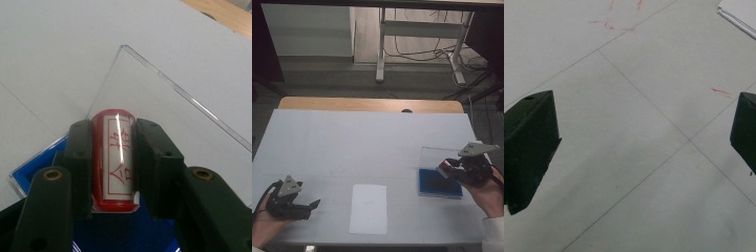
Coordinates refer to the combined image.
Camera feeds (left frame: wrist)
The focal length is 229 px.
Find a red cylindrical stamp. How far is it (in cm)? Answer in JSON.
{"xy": [114, 158], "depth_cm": 8.8}
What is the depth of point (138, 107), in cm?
25.4
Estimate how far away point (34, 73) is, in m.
0.267
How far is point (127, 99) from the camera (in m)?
0.259
